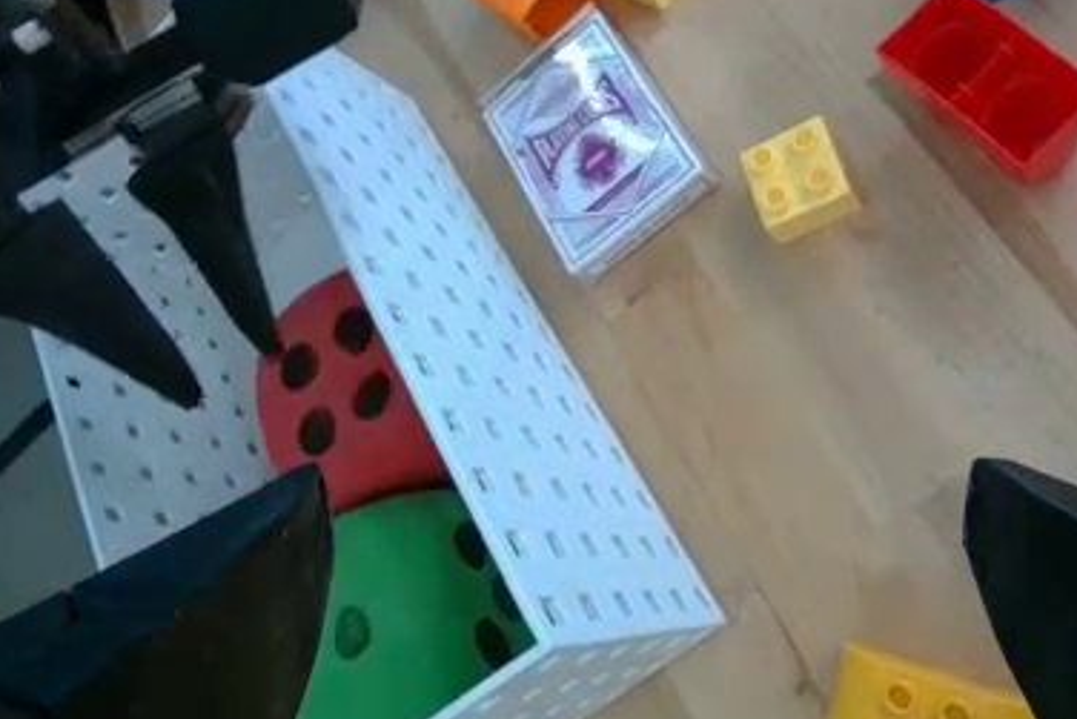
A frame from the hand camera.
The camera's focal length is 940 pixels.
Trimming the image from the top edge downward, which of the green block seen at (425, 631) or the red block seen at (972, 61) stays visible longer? The green block
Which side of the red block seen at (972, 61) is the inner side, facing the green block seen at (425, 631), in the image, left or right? Left
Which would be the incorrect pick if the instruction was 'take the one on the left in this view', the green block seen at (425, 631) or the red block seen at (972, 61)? The red block
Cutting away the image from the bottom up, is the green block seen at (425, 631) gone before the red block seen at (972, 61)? Yes
